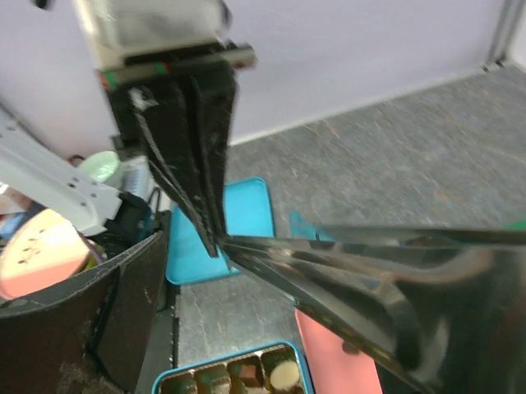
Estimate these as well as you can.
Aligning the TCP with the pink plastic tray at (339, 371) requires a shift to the right.
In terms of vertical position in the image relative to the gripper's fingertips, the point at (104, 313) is further down.
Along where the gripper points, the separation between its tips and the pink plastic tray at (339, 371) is 1.0 centimetres.
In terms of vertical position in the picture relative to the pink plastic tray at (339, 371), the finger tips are further up.
